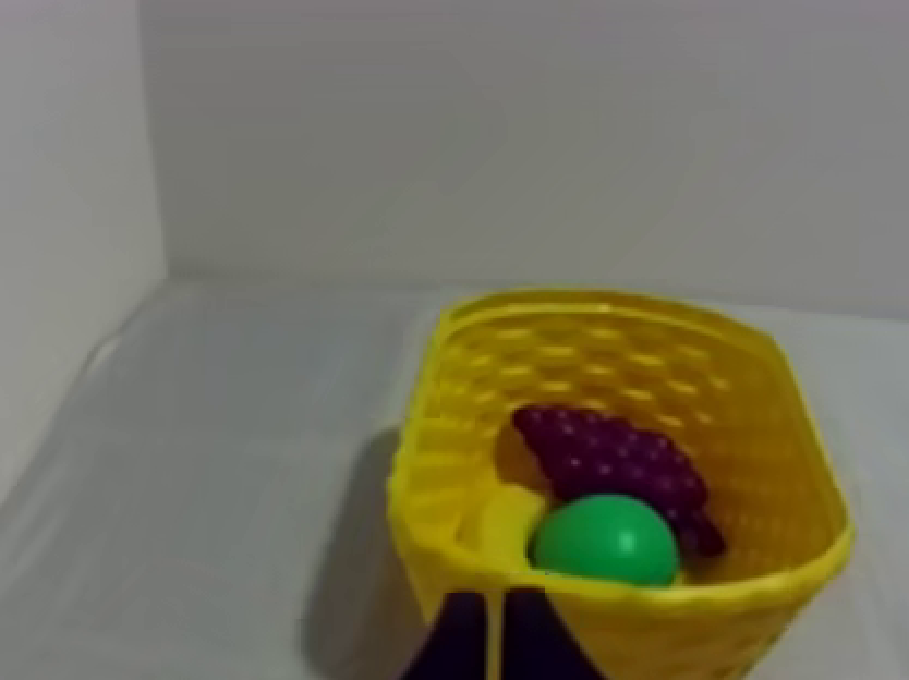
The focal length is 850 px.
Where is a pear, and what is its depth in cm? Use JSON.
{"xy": [604, 539], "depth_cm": 37.9}
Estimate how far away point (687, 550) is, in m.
0.44
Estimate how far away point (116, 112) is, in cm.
60.3
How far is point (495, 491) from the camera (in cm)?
47.5
